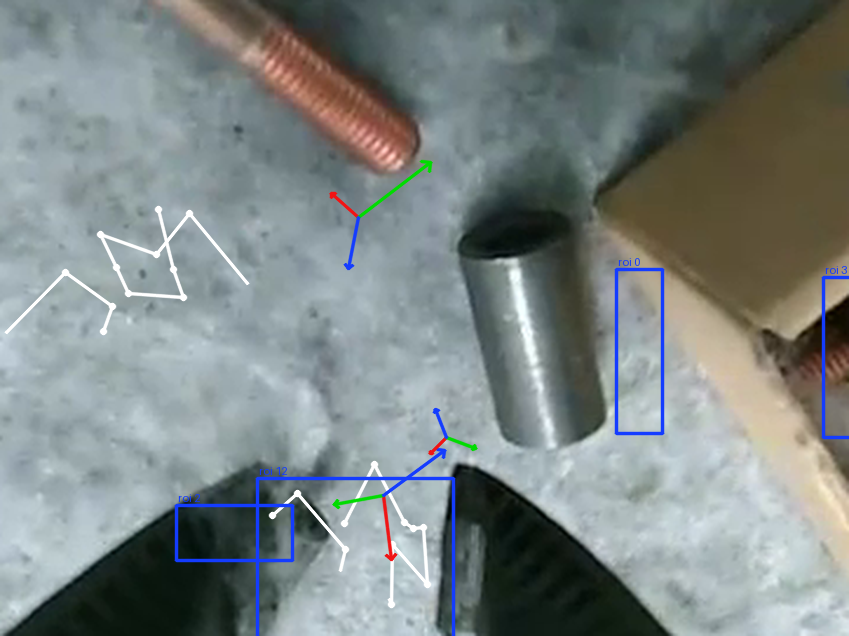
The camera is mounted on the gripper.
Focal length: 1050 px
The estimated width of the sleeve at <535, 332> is 2 cm.
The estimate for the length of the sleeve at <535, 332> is 4 cm.
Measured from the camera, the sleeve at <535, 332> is 16 cm away.
